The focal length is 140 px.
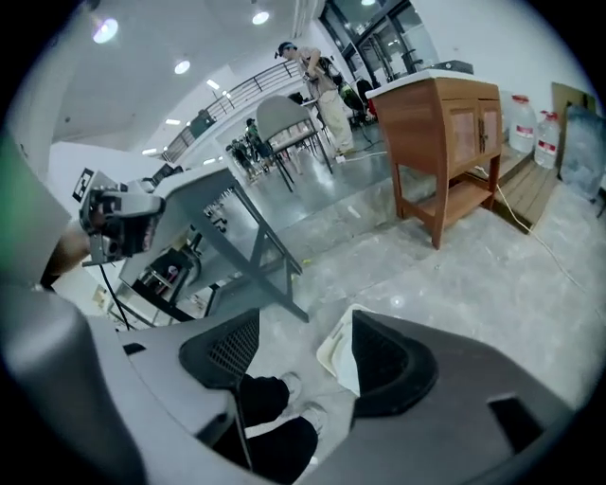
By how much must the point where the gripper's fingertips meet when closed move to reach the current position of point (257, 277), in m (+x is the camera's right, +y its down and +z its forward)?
(-0.164, 0.076, 0.374)

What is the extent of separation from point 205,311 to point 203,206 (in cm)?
84.3

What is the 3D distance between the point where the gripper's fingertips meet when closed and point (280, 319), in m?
0.796

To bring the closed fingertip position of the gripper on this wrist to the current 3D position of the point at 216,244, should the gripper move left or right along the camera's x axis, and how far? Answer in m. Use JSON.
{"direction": "left", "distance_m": 0.242}

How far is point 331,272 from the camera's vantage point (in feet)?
2.810

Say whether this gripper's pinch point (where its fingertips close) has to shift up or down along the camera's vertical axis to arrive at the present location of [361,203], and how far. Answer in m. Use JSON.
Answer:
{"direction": "up", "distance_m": 0.283}

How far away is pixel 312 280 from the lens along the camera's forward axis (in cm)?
87.8

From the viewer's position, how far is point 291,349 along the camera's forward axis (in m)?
0.619

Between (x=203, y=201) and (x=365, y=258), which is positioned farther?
(x=365, y=258)

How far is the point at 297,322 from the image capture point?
0.716m

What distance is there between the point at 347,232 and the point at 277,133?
0.979m

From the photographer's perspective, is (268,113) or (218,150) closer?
(268,113)

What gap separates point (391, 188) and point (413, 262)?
46.9 cm

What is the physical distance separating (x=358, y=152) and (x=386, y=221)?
1.010 m

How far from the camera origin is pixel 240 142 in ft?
15.852

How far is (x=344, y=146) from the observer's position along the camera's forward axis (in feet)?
5.037

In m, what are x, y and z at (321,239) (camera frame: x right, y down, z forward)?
(0.107, -0.010, 0.946)

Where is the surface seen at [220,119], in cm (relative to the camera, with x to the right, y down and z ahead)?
(-341.6, -484.7, 417.0)

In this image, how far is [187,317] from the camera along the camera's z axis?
651 mm

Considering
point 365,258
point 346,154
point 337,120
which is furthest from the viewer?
point 346,154

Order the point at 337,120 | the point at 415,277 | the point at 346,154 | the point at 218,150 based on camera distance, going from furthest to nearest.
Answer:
the point at 218,150 > the point at 346,154 > the point at 337,120 > the point at 415,277

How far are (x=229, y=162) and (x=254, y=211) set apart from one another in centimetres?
619.3

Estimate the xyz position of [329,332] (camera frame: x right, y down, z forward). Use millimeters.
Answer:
(112, 440, 606)

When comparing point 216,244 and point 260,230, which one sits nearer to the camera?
point 216,244

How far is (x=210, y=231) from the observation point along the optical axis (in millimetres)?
351

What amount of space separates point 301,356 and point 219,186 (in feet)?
2.690

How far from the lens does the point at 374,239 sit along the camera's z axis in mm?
877
